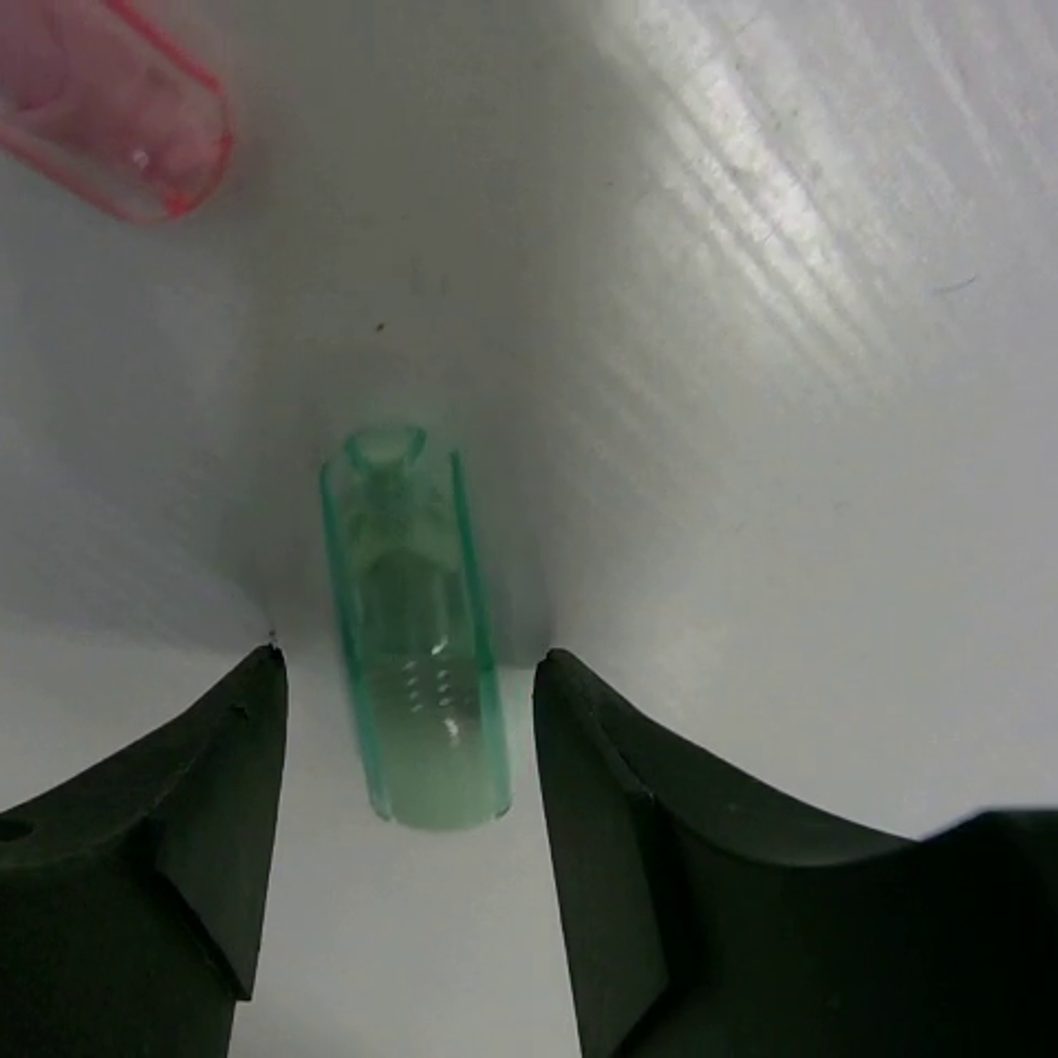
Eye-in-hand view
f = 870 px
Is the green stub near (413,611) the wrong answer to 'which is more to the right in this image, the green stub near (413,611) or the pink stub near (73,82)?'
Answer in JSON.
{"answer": "no"}
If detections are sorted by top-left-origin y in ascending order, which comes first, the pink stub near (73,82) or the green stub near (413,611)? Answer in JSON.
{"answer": "the pink stub"}
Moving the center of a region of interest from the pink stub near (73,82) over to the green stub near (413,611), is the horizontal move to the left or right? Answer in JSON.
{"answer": "right"}
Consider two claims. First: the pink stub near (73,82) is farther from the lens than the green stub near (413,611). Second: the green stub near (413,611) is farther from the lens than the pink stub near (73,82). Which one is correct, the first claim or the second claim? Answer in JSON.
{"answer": "the second claim"}
